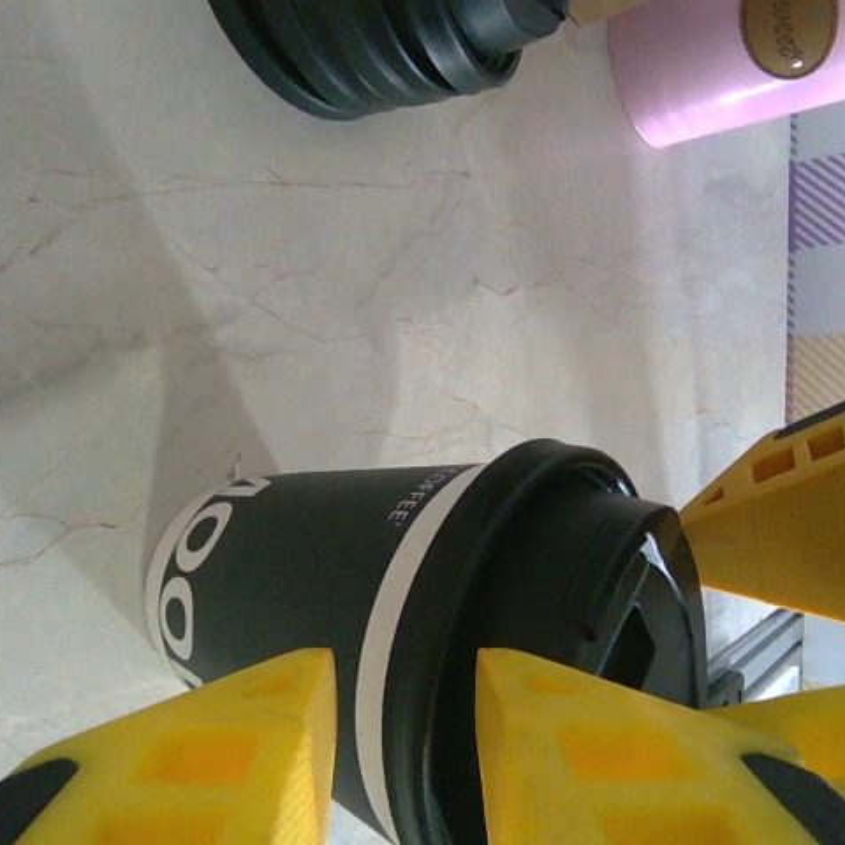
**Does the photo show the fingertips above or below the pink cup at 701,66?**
Below.

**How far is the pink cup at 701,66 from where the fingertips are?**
367 millimetres.

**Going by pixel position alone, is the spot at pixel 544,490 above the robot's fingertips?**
Yes.

